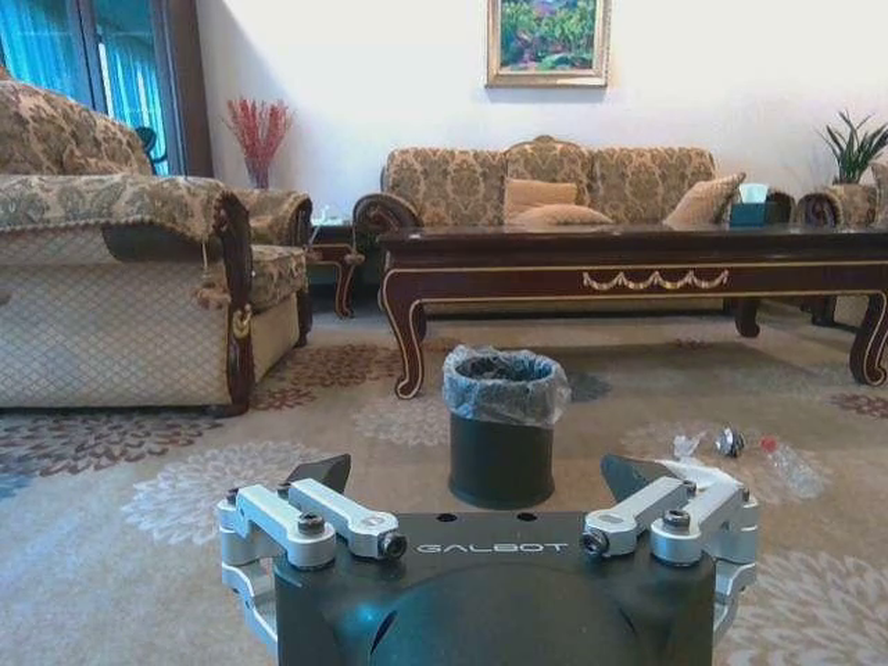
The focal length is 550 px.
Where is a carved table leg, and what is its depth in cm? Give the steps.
Pixel: (867, 371)
Edge pixels: (868, 299), (868, 385)
Apparent span = 385 − 299 = 86 px
Real span ≈ 29.1 cm
Distance from the camera = focal length × real span ÷ apparent span = 550 × 29.1 ÷ 86 = 186.1 cm
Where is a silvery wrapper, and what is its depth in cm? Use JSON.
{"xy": [491, 385], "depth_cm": 102.3}
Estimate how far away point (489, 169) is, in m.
3.38
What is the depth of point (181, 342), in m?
1.50
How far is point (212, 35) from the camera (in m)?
3.43
